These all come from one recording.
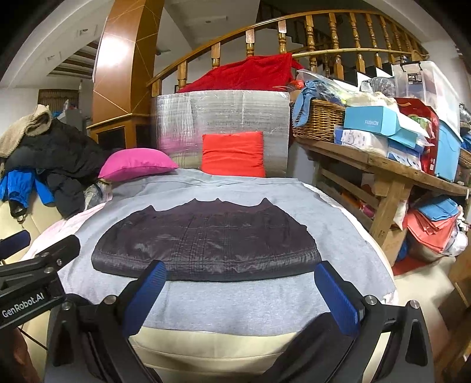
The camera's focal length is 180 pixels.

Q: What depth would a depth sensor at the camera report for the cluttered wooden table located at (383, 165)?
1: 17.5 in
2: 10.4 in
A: 1
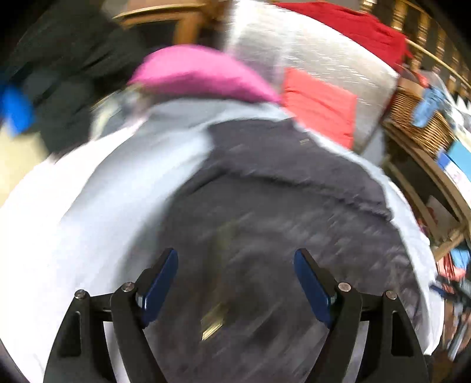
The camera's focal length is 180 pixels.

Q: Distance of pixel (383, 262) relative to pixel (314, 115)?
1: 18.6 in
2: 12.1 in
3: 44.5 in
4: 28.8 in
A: 4
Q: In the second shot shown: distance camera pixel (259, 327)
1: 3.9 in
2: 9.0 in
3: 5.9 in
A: 3
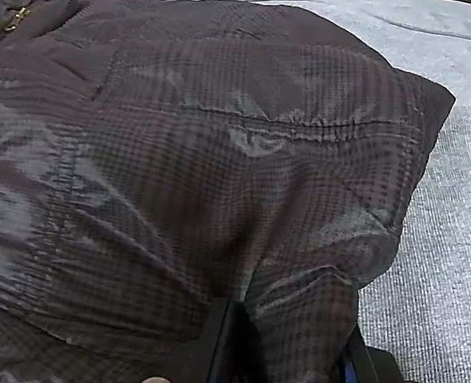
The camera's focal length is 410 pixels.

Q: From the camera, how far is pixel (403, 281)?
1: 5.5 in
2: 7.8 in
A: 1
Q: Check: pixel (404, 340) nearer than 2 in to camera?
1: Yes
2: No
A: 2
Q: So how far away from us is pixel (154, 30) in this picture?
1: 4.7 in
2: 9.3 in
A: 2
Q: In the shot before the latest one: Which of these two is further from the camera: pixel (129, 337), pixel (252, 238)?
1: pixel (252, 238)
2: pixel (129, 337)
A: 1
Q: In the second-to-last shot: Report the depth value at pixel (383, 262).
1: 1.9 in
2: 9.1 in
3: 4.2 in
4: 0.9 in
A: 2
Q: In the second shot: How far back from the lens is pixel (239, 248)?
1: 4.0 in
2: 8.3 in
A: 2
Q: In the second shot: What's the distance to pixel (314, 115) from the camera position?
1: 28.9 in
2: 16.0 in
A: 1
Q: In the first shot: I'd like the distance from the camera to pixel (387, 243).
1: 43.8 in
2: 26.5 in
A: 2
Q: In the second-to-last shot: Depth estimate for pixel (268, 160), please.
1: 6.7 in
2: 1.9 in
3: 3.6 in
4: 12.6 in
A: 4
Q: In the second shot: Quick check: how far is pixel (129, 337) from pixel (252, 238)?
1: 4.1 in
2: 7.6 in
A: 2
